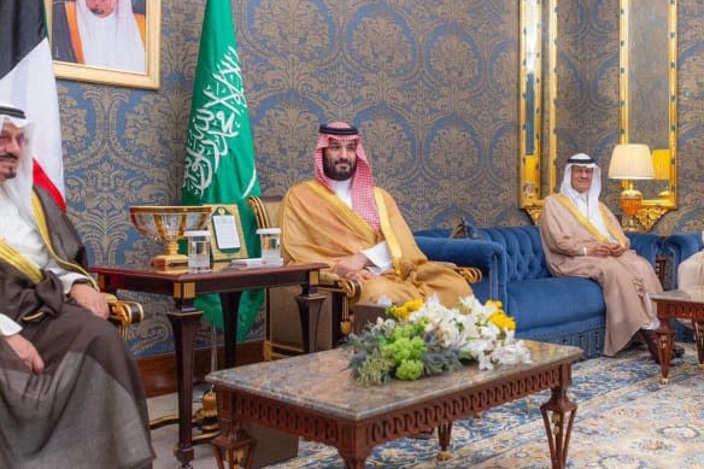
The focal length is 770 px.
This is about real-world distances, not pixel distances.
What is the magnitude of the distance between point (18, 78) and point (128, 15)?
1.07m

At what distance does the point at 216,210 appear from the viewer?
163 inches

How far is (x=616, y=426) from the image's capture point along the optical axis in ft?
12.6

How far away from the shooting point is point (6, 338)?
103 inches

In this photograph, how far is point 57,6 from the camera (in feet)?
14.0

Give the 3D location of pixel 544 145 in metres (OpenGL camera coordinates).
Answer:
(1.92, 0.89, -7.67)

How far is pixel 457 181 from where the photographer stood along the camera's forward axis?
6739 millimetres

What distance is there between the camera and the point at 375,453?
343 cm

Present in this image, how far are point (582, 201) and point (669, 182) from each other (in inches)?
59.2

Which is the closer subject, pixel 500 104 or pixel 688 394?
pixel 688 394

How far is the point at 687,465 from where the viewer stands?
3223 mm

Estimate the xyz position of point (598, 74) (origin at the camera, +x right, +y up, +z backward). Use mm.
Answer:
(2578, 1676, -8039)

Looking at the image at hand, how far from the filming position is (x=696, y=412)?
410 cm

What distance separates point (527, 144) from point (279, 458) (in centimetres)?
496

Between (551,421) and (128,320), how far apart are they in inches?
68.8

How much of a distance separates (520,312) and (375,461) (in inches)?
83.2

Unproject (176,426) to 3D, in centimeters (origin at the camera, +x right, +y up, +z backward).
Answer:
(-92, -101, -406)

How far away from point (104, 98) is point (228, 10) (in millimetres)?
904

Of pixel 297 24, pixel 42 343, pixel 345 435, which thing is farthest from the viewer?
pixel 297 24

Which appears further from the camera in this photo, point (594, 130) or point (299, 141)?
point (594, 130)

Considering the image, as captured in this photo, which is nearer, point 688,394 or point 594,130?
point 688,394

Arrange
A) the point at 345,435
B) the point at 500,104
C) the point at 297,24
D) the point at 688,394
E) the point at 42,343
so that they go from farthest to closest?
1. the point at 500,104
2. the point at 297,24
3. the point at 688,394
4. the point at 42,343
5. the point at 345,435

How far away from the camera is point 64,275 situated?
3110 mm
